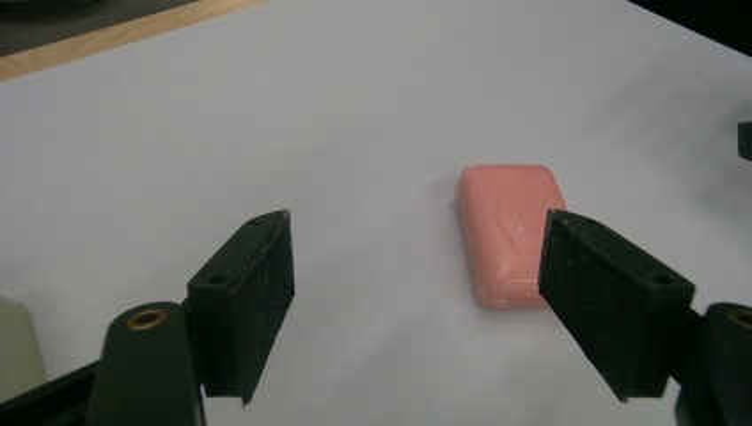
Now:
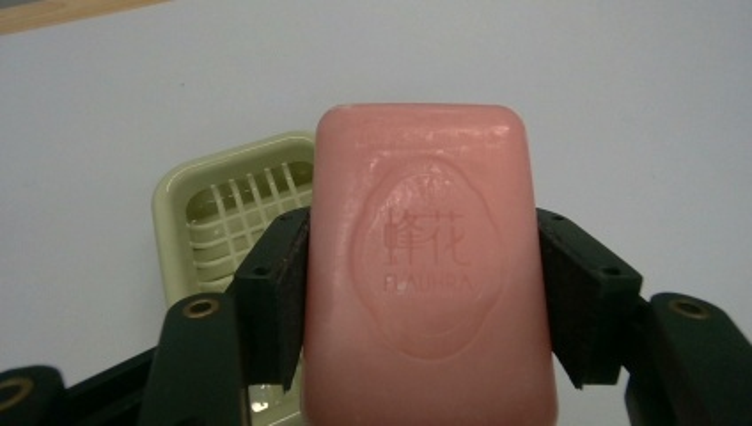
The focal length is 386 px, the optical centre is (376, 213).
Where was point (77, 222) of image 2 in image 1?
out of view
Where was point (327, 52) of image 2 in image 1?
[49, 158]
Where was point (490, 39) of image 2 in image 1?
[237, 116]
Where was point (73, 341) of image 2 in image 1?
out of view
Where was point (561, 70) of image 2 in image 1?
[306, 137]
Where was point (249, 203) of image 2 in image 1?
out of view
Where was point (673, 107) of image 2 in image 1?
[414, 157]
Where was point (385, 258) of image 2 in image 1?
moved
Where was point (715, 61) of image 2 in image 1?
[458, 104]
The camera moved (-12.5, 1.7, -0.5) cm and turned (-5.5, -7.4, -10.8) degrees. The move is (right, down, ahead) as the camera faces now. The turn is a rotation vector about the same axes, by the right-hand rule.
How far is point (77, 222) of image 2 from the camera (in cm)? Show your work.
Match in image 1: out of view, so can't triangulate
Estimated depth ≈ 19.5 cm
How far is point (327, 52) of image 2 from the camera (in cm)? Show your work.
Match in image 1: (49, 158)
Lens distortion: small
Without the rotation = (49, 158) rotated by (5.5, 7.4, 10.8) degrees = (138, 74)
Disparity in x = 138 - 327 = -189 px
Pixels from centre = 138 - 376 = -238 px
Depth = (focal length · move right - pixels from centre · move ahead) / disparity = (386 · (-12.5) - (-238) · (-0.5)) / (-189) = (-4825 - 119) / (-189) = -4944 / (-189) = 26.2 cm
